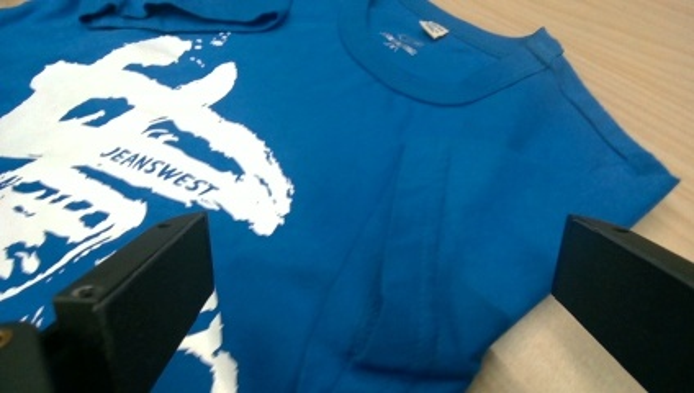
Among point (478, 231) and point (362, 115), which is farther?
point (362, 115)

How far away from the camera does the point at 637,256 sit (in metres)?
0.068

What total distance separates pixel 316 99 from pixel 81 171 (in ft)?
0.352

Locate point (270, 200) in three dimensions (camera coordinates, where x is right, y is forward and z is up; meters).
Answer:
(-0.030, 0.141, -0.002)

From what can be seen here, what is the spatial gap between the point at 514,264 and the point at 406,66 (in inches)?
4.64

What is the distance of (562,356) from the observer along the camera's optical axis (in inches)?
4.34

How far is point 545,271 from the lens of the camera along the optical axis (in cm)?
11.4

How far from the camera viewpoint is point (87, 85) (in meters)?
0.180

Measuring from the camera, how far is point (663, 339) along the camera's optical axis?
63mm

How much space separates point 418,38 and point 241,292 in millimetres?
169

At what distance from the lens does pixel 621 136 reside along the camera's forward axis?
6.24 inches

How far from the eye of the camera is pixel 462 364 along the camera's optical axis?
0.356 feet

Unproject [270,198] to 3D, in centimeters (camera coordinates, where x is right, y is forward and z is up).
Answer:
(-3.0, 14.1, -0.1)

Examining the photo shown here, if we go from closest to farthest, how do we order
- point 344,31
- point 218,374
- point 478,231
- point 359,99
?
point 218,374, point 478,231, point 359,99, point 344,31

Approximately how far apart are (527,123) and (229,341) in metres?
0.155

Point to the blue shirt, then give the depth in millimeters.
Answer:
[457,164], 147 millimeters

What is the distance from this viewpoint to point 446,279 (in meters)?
0.120

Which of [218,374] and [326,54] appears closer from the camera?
[218,374]
